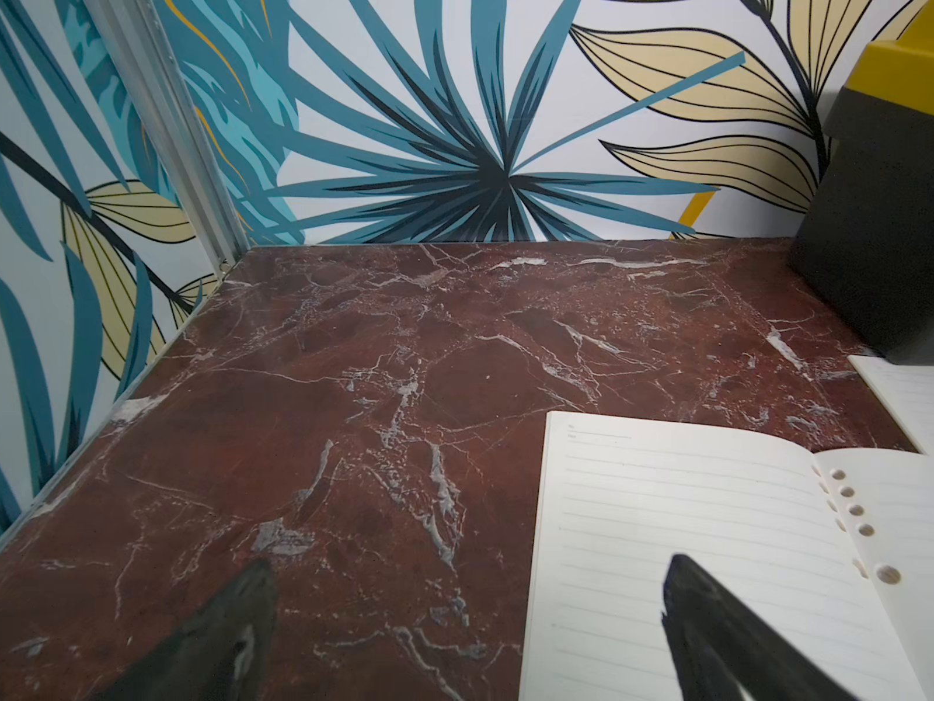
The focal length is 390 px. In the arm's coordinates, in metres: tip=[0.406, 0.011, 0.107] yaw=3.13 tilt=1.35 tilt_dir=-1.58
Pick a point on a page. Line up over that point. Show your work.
Page: pixel (650, 490)
Going straight down, the gripper lands at: (467, 682)
Offset right in the picture: about 0.098 m
Offset up in the picture: about 0.075 m
Picture right, in the arm's axes = (cos(yaw), sin(yaw)) = (cos(3.13), sin(3.13)) = (-1.000, 0.012)
Picture up, in the arm's axes = (-sin(yaw), cos(yaw)) = (-0.012, -1.000)
Move = offset right * picture right + offset up * picture up = 0.098 * (-1.000, 0.012) + 0.075 * (-0.012, -1.000) = (-0.099, -0.074) m
New position = tip + move = (0.406, 0.011) + (-0.099, -0.074) = (0.307, -0.063) m
Length of the move = sqrt((-0.099)^2 + (-0.074)^2) = 0.124 m
Already lined up (within 0.02 m)? 0.124 >= 0.02, so no
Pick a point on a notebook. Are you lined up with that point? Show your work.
Notebook: pixel (872, 548)
Going straight down, the gripper lands at: (467, 682)
Offset right in the picture: about 0.193 m
Offset up in the picture: about 0.045 m
Picture right, in the arm's axes = (cos(yaw), sin(yaw)) = (cos(3.13), sin(3.13)) = (-1.000, 0.012)
Picture up, in the arm's axes = (-sin(yaw), cos(yaw)) = (-0.012, -1.000)
Move = offset right * picture right + offset up * picture up = 0.193 * (-1.000, 0.012) + 0.045 * (-0.012, -1.000) = (-0.194, -0.043) m
New position = tip + move = (0.406, 0.011) + (-0.194, -0.043) = (0.212, -0.032) m
Length of the move = sqrt((-0.194)^2 + (-0.043)^2) = 0.199 m
Lined up (within 0.02 m)? 0.199 >= 0.02, so no
